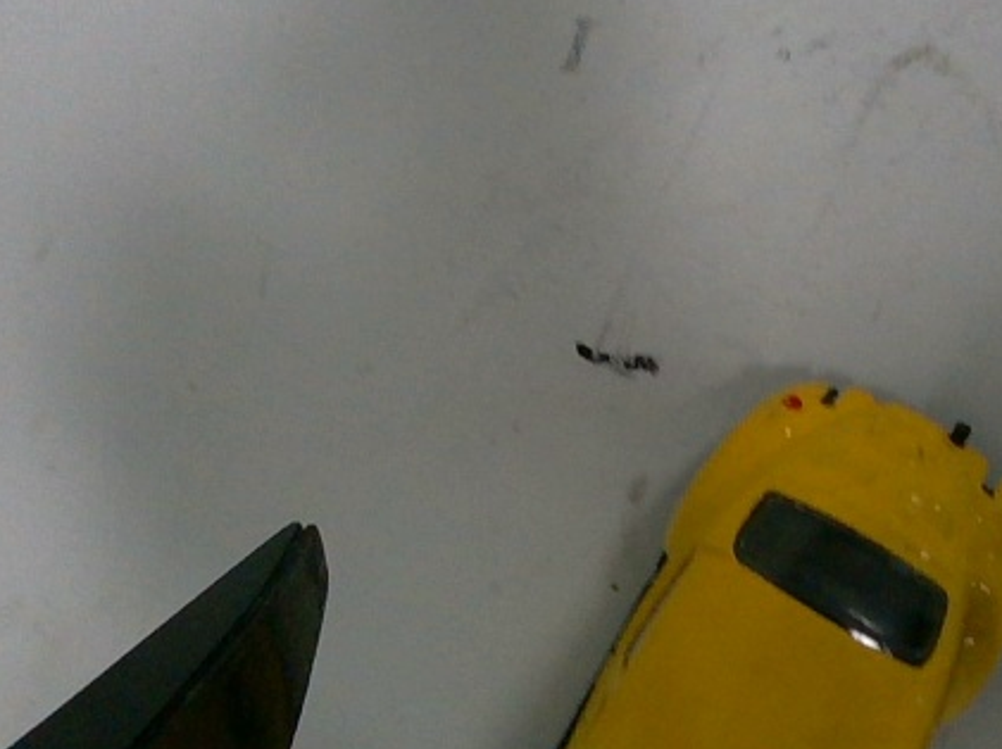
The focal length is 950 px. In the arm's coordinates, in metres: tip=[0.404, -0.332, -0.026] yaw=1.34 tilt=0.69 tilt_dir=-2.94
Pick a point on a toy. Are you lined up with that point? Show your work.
Toy: at (786, 678)
Spot straight below the gripper: (726, 515)
Offset right in the picture ≈ 0.008 m
Offset up in the picture ≈ -0.019 m
Picture right, in the arm's axes = (cos(yaw), sin(yaw)) = (cos(1.34), sin(1.34)) = (0.229, 0.973)
Picture up, in the arm's axes = (-sin(yaw), cos(yaw)) = (-0.973, 0.229)
Move = offset right × picture right + offset up × picture up = 0.008 × (0.229, 0.973) + (-0.019) × (-0.973, 0.229) = (0.020, 0.003) m
Goal = tip + move = (0.404, -0.332) + (0.020, 0.003) = (0.424, -0.329) m
Distance to move = √(0.020² + 0.003²) = 0.02022 m
Lined up (within 0.02 m)? 0.02022 ≥ 0.02, so no
